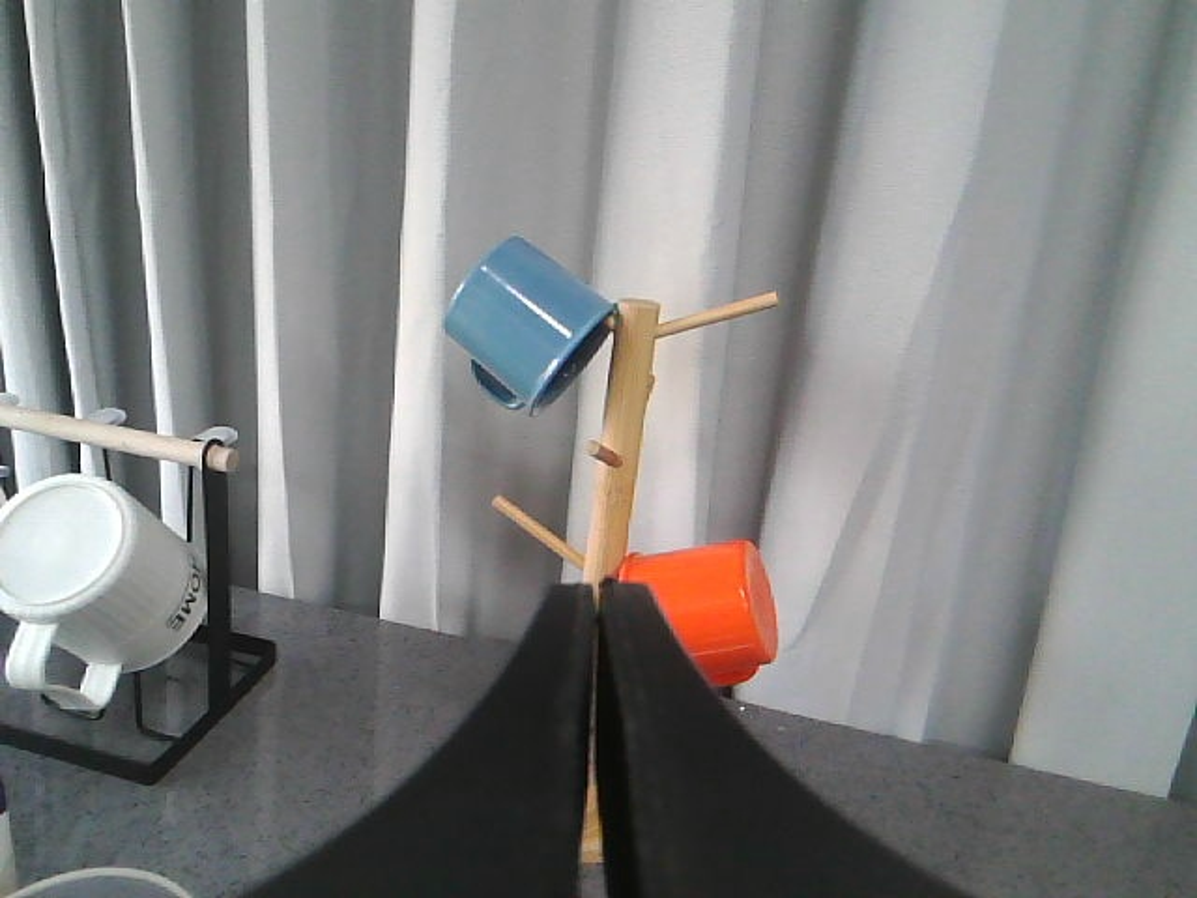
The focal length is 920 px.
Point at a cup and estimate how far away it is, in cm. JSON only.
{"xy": [101, 584], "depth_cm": 46.1}
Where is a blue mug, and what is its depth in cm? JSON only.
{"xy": [526, 318], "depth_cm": 45.5}
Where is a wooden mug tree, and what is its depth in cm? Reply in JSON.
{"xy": [638, 326], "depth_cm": 45.9}
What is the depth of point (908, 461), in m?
0.553
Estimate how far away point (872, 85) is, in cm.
50.5
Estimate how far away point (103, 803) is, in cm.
49.2
